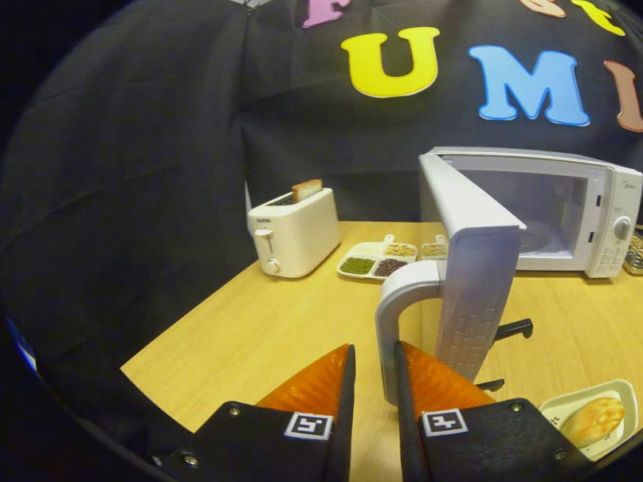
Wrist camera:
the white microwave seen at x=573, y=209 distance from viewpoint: 31.0 cm
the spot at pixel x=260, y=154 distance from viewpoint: 92.1 cm
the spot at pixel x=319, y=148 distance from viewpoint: 82.1 cm
